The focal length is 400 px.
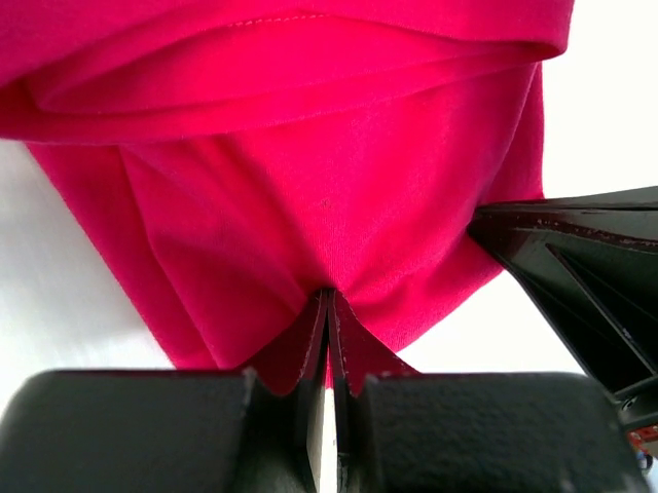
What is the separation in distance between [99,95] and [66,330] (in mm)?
71

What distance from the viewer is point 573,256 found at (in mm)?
135

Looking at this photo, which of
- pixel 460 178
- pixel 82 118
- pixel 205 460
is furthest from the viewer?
pixel 460 178

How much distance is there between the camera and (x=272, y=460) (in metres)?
0.046

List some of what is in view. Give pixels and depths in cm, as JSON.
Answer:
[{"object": "cloth", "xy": [338, 205], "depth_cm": 13.4}]

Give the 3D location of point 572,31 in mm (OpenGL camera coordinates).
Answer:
(109, 97, -174)

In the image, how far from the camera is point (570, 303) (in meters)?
0.145

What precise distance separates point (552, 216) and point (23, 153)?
0.542 feet

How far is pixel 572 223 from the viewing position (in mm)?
137

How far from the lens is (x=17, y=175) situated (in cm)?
10.4

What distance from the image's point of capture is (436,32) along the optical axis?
11.4 centimetres

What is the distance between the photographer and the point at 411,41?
119 mm

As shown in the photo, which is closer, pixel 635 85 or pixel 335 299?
pixel 335 299

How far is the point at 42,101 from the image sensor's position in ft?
0.309

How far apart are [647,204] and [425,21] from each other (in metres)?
0.086

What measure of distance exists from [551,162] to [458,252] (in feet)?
0.233

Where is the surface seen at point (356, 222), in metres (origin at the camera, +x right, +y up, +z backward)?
(0.011, 0.010, -0.140)

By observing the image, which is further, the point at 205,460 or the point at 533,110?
the point at 533,110
